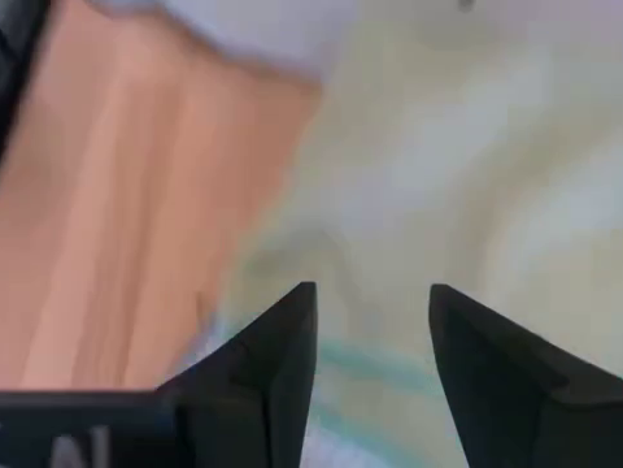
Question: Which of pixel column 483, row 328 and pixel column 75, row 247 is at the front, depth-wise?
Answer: Pixel column 483, row 328.

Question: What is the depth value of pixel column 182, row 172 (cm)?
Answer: 22.8 centimeters.

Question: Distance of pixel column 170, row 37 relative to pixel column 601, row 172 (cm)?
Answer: 25.5 centimeters.

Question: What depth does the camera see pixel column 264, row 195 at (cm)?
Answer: 22.1 centimeters.

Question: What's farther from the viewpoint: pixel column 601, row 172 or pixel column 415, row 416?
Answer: Pixel column 601, row 172.

